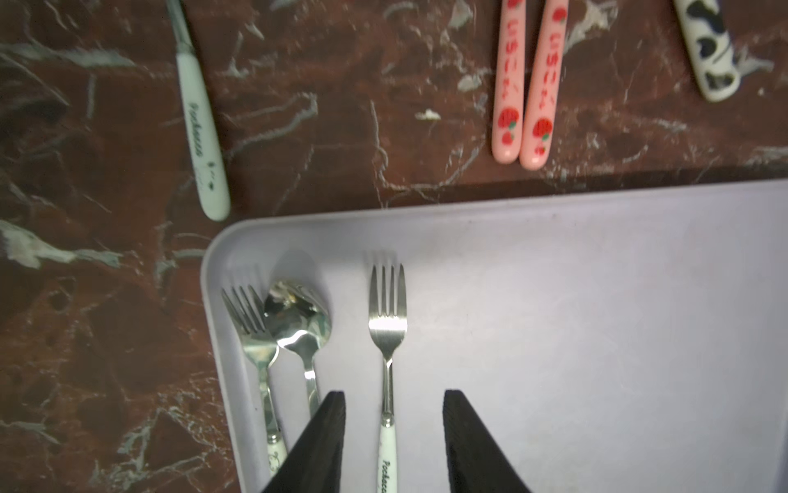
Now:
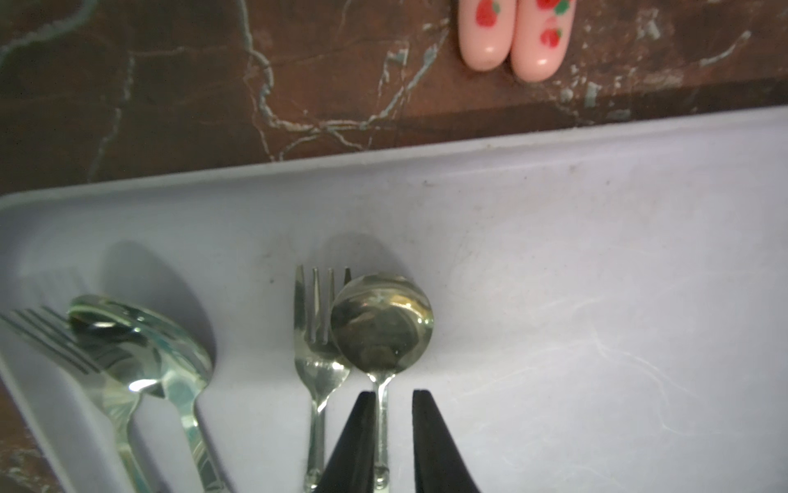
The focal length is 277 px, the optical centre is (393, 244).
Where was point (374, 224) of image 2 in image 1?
[439, 244]
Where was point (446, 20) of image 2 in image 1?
[484, 136]
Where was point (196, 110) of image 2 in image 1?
[343, 176]
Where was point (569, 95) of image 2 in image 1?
[551, 175]
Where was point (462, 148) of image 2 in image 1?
[494, 204]
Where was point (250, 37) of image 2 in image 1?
[378, 140]
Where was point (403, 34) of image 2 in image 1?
[460, 142]
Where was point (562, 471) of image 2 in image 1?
[555, 419]
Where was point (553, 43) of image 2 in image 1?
[541, 152]
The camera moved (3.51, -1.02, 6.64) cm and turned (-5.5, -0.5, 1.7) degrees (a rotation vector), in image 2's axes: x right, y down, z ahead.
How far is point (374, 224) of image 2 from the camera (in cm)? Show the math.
Match in image 1: (439, 244)
Lens distortion: small
With the camera's turn undone = (439, 244) rotated by (5.5, 0.5, -1.7) degrees = (441, 216)
Shift in x = 441 - 374 = 67 px
Pixels from centre = 441 - 393 = 48 px
Depth = (focal length * move right - pixels from centre * move ahead) / shift = (277 * 3.51 - 48 * 6.64) / 67 = (972.27 - 318.72) / 67 = 653.55 / 67 = 9.8 cm
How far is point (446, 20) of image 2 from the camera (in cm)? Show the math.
Match in image 1: (484, 136)
Lens distortion: small, but non-square pixels can throw off triangulation
Estimated depth ~ 8.5 cm
